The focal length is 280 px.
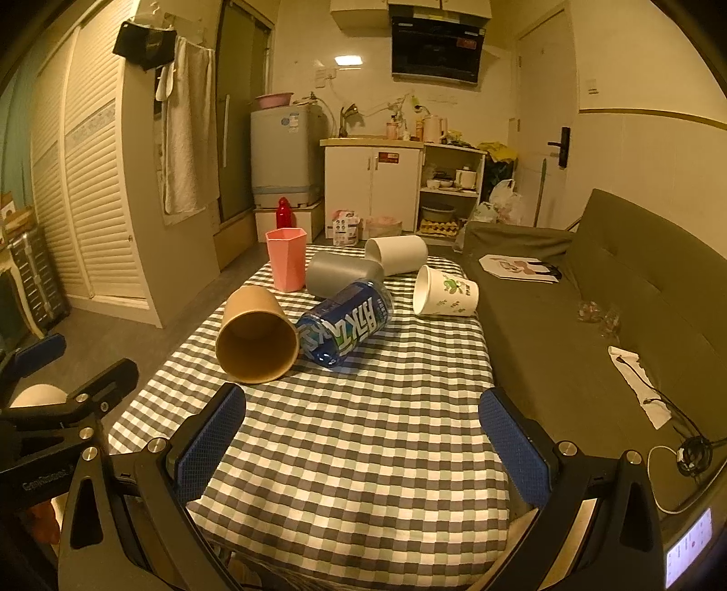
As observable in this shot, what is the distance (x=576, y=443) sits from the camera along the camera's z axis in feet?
1.267

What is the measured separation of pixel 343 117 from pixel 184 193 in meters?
1.505

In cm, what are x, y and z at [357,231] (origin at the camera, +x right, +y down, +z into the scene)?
(-4.6, -56.1, 205.5)

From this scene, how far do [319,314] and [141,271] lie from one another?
1.198 meters

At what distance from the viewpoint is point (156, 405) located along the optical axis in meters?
0.234

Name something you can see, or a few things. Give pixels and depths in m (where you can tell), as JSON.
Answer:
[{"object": "pink hexagonal cup", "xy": [286, 265], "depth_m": 0.424}, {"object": "blue bottle", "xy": [346, 323], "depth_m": 0.290}, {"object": "white cup", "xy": [398, 255], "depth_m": 0.481}, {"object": "green sofa", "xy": [636, 282]}, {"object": "grey cup", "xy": [339, 274], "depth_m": 0.394}, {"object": "printed paper cup", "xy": [445, 292], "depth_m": 0.366}]

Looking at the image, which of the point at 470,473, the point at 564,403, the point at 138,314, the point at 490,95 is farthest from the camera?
the point at 490,95

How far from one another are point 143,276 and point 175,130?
2.365 ft

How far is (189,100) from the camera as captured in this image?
0.895 meters

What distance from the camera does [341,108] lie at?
1.949m

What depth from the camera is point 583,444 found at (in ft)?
1.241

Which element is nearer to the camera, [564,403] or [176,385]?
[176,385]

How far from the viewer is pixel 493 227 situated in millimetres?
1131

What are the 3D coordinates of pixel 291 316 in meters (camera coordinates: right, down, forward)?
(-0.104, 0.015, 0.395)

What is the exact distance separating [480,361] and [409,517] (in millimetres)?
210

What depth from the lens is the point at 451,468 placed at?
0.202 meters

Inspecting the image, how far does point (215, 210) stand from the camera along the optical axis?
155.0cm
